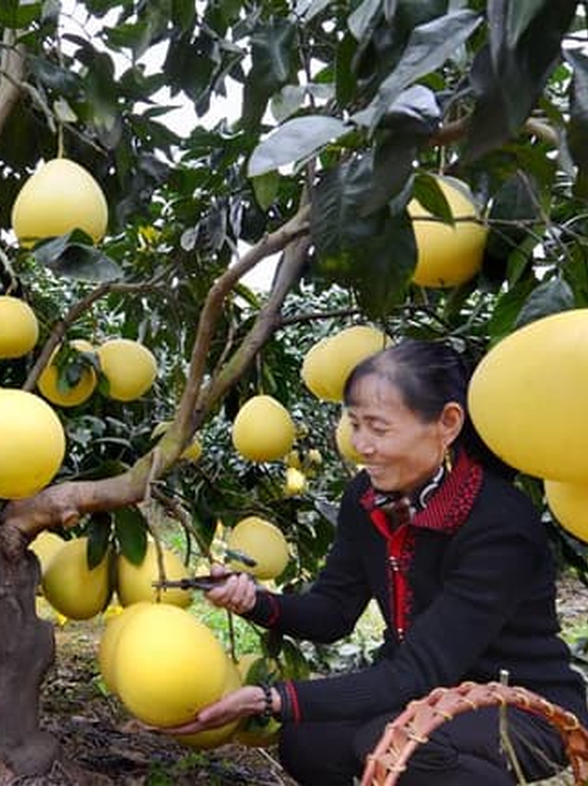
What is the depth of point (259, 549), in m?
2.08
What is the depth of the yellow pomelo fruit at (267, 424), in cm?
210.5
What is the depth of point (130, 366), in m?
2.00
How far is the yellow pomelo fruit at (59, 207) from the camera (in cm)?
147.4
